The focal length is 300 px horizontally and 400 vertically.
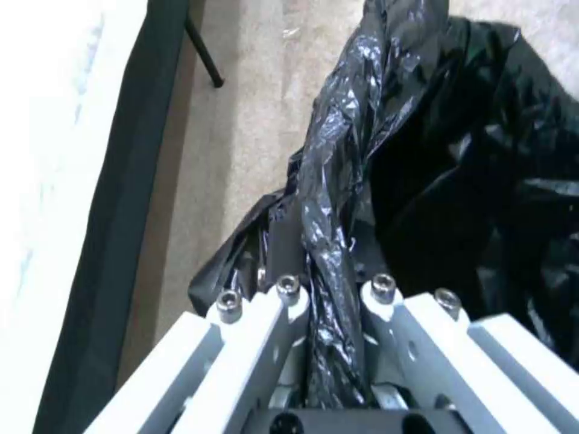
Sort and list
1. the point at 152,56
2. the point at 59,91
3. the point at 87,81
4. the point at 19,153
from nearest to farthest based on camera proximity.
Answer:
the point at 19,153 < the point at 59,91 < the point at 87,81 < the point at 152,56

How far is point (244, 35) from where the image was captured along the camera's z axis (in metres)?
0.90

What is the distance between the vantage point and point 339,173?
0.11m

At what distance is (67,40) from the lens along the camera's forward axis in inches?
11.81

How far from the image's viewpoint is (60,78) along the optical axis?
29.2 centimetres

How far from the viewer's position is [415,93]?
0.13m

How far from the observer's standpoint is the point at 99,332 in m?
0.34

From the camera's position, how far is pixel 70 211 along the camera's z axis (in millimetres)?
293

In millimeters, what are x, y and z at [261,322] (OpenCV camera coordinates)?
(-7, 21, 77)

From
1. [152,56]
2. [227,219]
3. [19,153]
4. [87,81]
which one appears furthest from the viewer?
[227,219]

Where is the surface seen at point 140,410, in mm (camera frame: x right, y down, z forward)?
(-31, 30, 60)

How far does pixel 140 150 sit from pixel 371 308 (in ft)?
1.45

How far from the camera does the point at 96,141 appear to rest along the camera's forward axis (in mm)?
330

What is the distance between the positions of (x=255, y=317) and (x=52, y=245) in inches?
11.33

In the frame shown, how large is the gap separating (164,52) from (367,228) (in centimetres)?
54.7

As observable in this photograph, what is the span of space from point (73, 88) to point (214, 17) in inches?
31.84

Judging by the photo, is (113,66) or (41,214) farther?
(113,66)

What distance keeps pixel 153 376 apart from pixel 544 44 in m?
0.78

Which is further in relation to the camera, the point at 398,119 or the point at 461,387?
the point at 398,119

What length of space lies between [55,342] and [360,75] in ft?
1.02

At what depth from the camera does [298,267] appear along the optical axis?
0.318ft

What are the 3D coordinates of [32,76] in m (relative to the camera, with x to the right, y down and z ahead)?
(-0.234, -0.095, 0.265)
